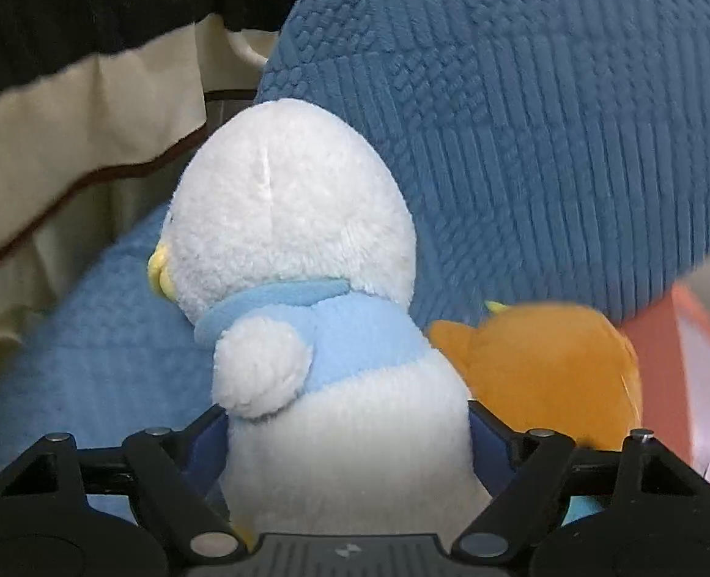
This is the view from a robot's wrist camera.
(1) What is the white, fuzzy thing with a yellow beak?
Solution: A plush bird toy.
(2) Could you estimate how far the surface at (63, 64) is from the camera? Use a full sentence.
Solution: The range from the camera to the surface at (63, 64) is 16.3 centimetres.
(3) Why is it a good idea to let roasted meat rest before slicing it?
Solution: Resting helps the meat hold on to its juices when it is cut.
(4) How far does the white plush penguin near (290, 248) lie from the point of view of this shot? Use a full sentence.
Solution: Looking through the camera, the white plush penguin near (290, 248) is about 14.7 centimetres away.
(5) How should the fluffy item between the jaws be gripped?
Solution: Gently, around its soft body.
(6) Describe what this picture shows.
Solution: A gripper's jaws are on either side of a white plush toy seen from behind, with an orange-brown toy next to it on a textured blue fabric surface.
